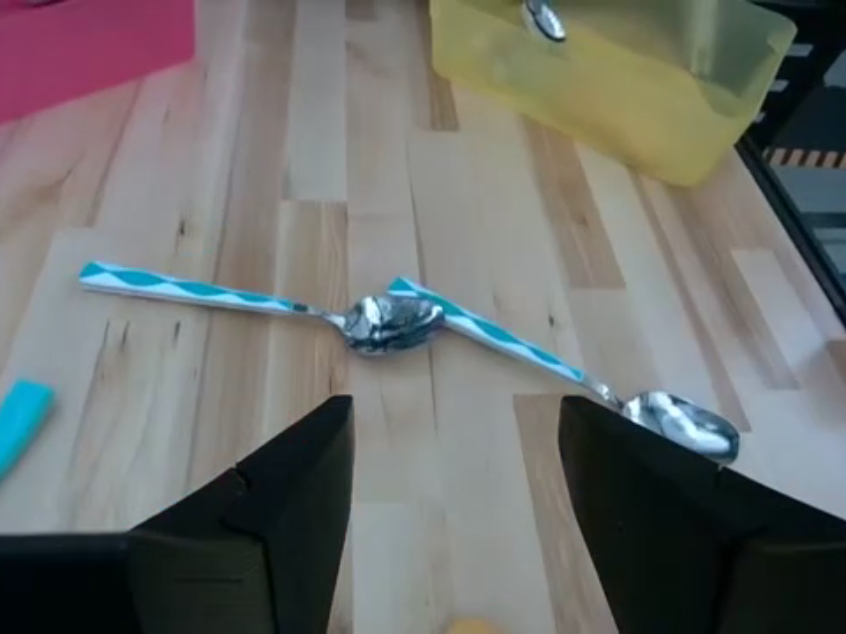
the yellow tray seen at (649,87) offset from fingertips along pointing direction: 32.5cm
Wrist camera up/down from the tool axis toward the yellow tray: up
lateral move to align with the yellow tray: right by 15.5cm
